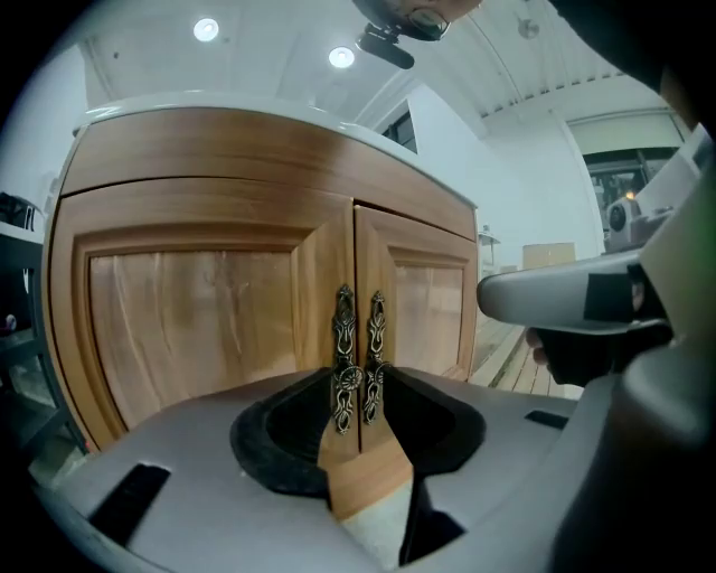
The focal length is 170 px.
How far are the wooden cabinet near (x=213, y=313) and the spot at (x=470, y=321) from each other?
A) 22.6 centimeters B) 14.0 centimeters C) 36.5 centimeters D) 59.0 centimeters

C)

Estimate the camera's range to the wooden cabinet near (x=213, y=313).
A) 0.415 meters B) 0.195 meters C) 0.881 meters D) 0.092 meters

D)

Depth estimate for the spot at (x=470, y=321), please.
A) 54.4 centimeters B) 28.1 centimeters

B)

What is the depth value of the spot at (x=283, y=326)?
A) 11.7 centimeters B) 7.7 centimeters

A)

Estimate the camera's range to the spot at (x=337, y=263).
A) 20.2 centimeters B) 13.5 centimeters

B)

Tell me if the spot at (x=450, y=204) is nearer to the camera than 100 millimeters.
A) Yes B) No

B)

